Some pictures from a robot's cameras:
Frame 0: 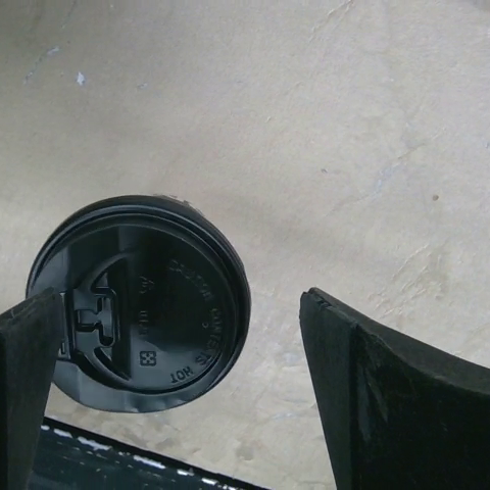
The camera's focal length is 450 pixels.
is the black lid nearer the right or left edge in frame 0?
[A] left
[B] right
A
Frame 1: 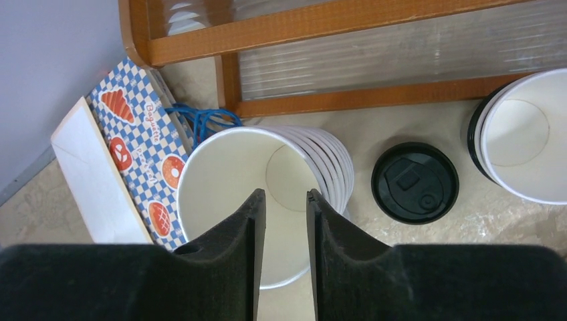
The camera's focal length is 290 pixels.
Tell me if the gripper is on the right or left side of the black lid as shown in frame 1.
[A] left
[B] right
A
